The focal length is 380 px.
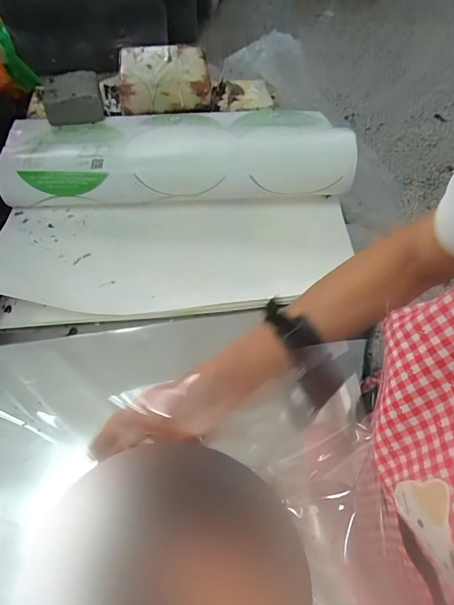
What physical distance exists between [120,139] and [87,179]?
85 millimetres

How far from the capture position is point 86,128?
1.939 feet

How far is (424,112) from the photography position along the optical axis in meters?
1.75

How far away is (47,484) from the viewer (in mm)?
423

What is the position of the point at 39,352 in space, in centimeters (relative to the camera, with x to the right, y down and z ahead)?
(-22.0, 5.9, 44.6)

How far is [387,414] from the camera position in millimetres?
254

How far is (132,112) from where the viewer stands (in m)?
0.63

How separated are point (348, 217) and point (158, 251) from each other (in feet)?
2.08

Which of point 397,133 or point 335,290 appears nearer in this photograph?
point 335,290

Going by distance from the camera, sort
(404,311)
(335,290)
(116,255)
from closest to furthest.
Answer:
(404,311) < (335,290) < (116,255)

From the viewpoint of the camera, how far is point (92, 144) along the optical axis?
55.3 centimetres

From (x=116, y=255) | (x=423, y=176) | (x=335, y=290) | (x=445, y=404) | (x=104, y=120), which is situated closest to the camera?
(x=445, y=404)

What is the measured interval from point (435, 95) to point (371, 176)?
1.26 metres

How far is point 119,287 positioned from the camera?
1.620 feet

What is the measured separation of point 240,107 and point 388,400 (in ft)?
1.92

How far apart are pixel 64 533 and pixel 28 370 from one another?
183mm

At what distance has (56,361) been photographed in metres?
0.45

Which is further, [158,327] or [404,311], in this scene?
[158,327]

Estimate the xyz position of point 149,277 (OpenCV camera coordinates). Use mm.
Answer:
(-101, -33, 502)

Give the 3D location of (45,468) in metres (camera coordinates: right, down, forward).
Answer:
(-0.203, 0.185, 0.426)

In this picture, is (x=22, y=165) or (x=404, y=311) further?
(x=22, y=165)

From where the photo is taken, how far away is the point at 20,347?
44.6cm

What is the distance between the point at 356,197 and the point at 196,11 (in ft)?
5.97
